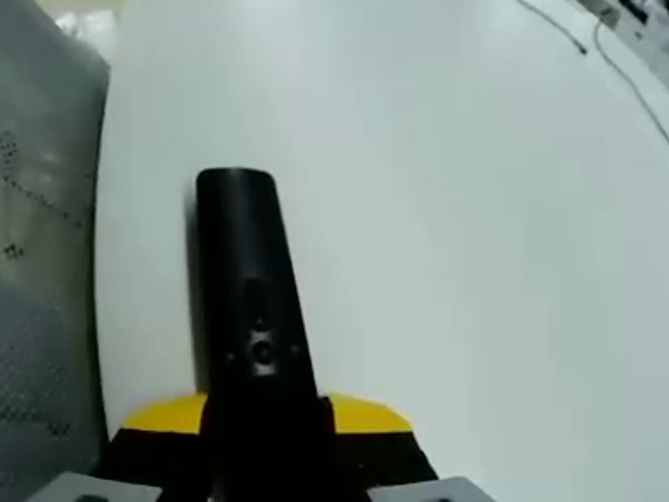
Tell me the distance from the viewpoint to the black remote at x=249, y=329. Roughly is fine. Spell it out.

Five inches

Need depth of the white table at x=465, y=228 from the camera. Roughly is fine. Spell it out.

Seven inches

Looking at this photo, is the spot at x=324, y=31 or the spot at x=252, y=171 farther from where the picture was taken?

The spot at x=324, y=31

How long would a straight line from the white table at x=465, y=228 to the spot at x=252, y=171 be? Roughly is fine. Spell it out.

Four inches

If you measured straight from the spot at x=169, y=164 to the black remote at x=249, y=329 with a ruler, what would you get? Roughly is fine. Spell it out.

Four inches

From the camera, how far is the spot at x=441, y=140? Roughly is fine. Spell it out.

Eight inches

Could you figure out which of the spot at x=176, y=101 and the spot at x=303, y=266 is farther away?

The spot at x=176, y=101

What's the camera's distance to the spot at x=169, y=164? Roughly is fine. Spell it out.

Seven inches

